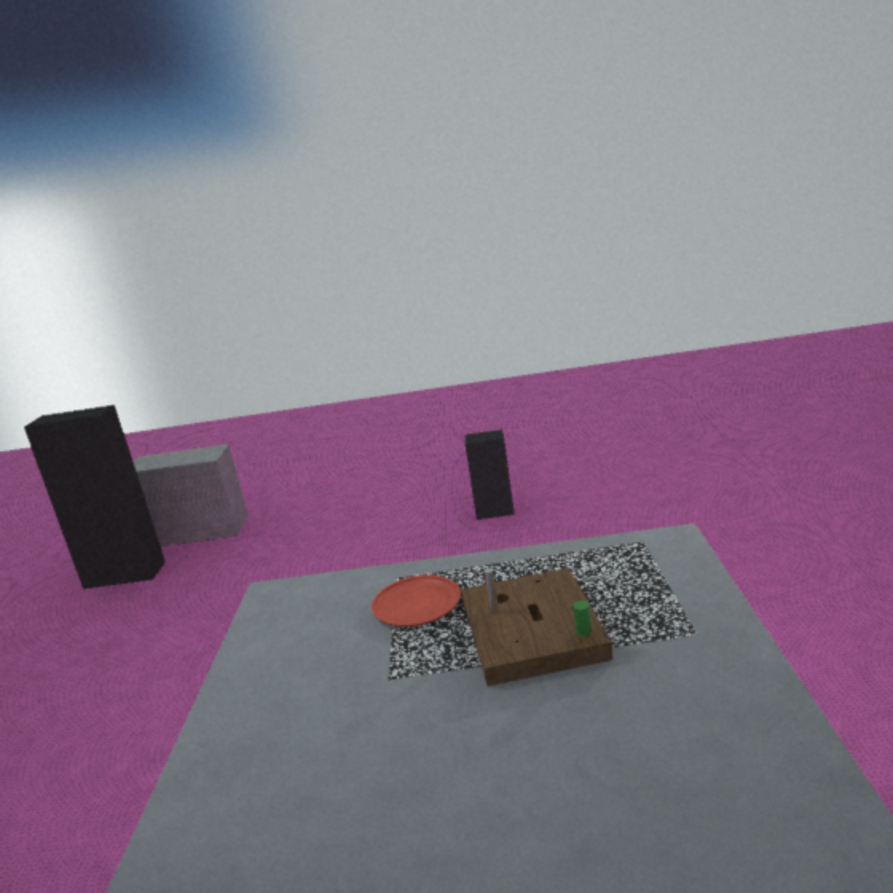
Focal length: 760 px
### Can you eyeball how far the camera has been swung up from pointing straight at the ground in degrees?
70°

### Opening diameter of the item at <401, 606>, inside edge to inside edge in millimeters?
126 millimeters

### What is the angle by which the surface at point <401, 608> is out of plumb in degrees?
90°

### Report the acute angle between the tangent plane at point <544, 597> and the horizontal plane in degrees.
1°

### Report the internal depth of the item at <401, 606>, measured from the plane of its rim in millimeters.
9 millimeters

